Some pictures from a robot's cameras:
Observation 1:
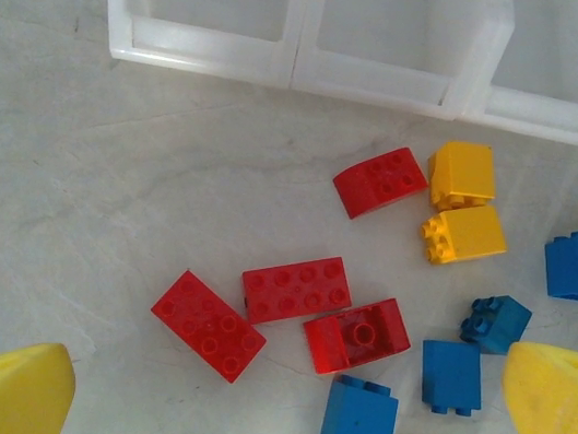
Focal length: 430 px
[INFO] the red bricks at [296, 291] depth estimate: 26.3 centimetres.
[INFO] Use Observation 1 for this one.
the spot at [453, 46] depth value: 29.9 centimetres.
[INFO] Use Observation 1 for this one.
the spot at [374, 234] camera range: 30.1 centimetres.
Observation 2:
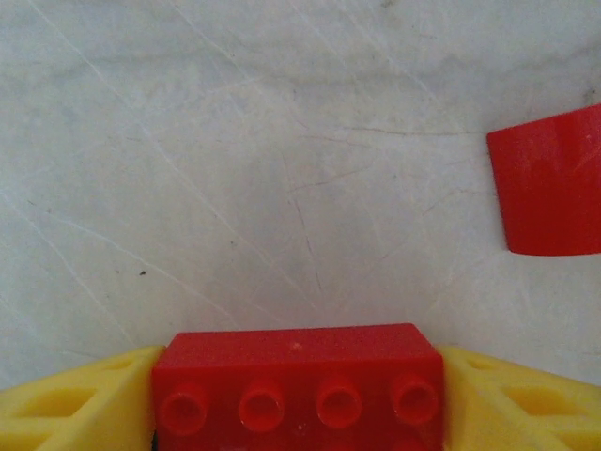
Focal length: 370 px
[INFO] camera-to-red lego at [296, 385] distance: 7.8 centimetres.
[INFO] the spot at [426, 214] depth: 9.5 centimetres.
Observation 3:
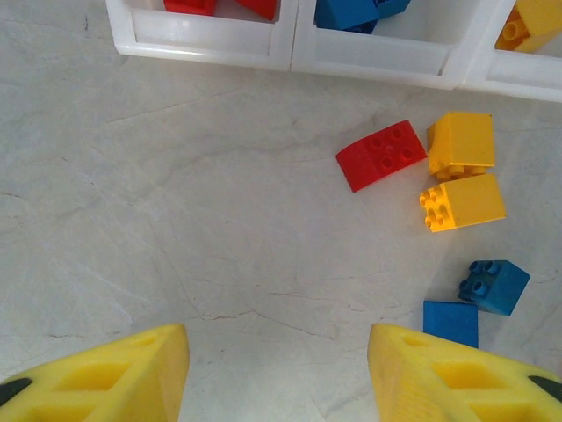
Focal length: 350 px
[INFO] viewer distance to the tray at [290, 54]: 23.3 centimetres.
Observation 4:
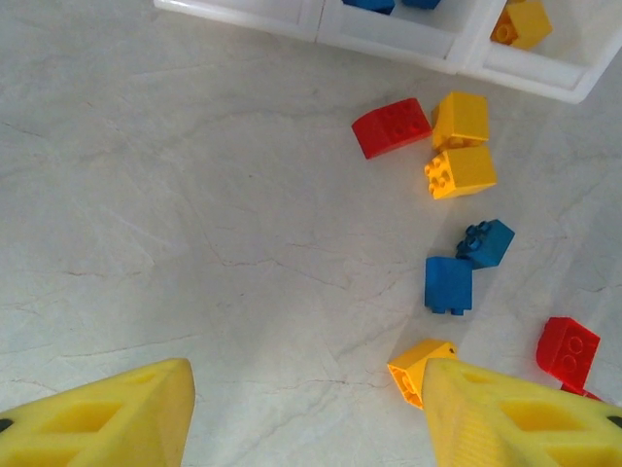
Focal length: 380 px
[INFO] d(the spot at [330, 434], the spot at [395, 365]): 6.7 centimetres.
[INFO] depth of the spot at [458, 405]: 7.4 centimetres.
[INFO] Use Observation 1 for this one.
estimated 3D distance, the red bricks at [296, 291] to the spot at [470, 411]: 12.9 centimetres.
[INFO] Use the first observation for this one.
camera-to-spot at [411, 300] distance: 29.3 centimetres.
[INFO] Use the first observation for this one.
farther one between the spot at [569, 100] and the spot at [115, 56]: The spot at [569, 100].
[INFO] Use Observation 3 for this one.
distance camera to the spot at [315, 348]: 24.0 centimetres.
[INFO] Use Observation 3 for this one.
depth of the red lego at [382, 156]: 24.3 centimetres.
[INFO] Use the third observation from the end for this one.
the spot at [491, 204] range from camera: 9.5 centimetres.
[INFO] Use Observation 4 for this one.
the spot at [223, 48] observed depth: 30.6 centimetres.
